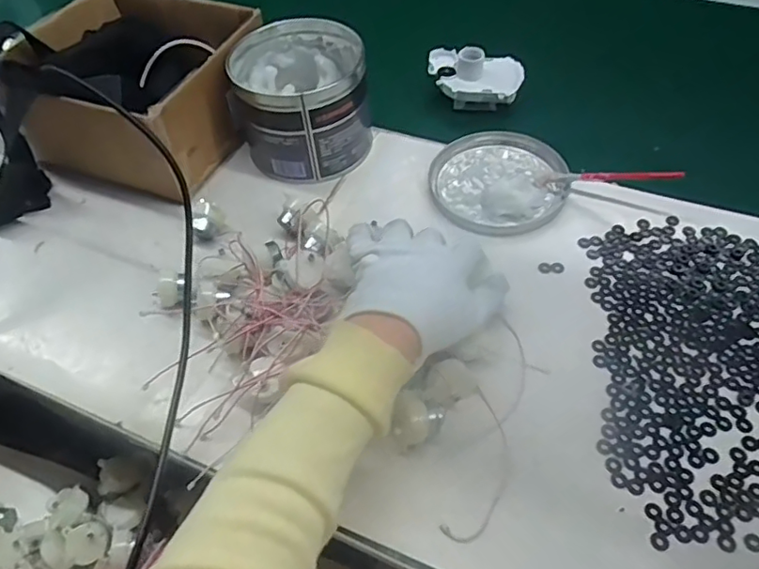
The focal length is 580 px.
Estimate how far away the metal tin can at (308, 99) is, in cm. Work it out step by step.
Endpoints: (298, 17), (298, 182)
True size ~ 16.4 cm
Apparent size = 182 - 17 = 165 px
Distance from the camera = focal length * true size / apparent size = 580 * 16.4 / 165 = 57.6 cm
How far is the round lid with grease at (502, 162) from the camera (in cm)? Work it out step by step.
Endpoints: (428, 185), (568, 185)
True size ~ 13.5 cm
Apparent size = 568 - 428 = 140 px
Distance from the camera = focal length * true size / apparent size = 580 * 13.5 / 140 = 55.9 cm
